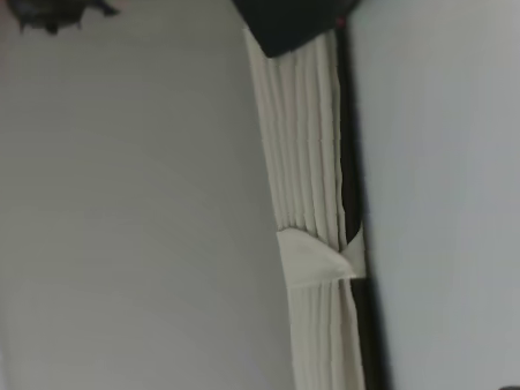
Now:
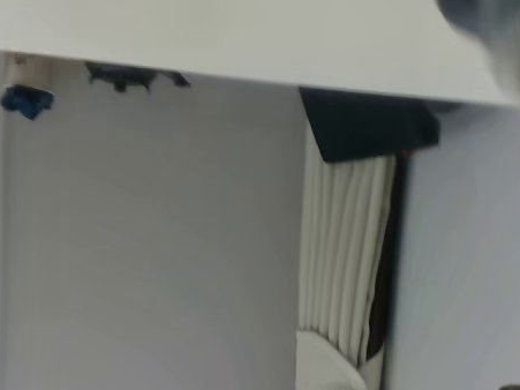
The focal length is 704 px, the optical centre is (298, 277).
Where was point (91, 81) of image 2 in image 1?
[22, 29]
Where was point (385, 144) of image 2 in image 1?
[319, 15]
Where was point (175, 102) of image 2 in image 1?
[110, 33]
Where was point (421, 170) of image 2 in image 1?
[362, 41]
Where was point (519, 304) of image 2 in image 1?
[471, 127]
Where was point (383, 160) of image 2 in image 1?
[322, 39]
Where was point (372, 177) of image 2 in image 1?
[316, 59]
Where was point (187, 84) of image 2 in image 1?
[117, 12]
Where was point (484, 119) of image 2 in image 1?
out of view
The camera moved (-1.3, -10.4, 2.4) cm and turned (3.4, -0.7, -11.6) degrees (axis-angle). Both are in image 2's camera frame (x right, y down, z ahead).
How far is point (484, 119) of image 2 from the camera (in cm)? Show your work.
Match in image 1: out of view, so can't triangulate
Estimated depth: about 87.8 cm
